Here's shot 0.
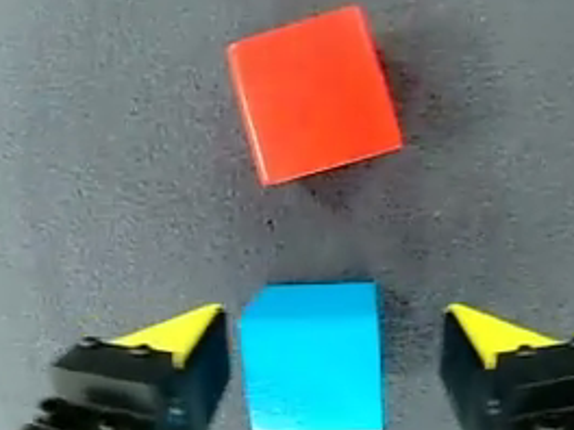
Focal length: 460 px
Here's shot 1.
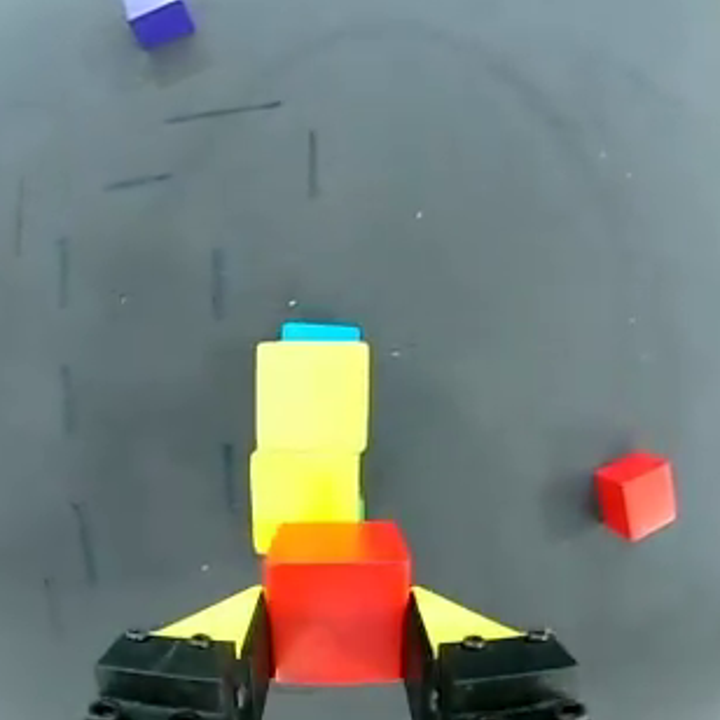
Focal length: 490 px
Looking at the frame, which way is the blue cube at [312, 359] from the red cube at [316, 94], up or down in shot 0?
down

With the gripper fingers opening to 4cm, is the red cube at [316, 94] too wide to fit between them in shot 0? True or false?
false

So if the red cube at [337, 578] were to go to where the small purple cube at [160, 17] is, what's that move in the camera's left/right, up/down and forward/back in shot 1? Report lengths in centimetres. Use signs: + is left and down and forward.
(9.1, -23.9, 8.2)

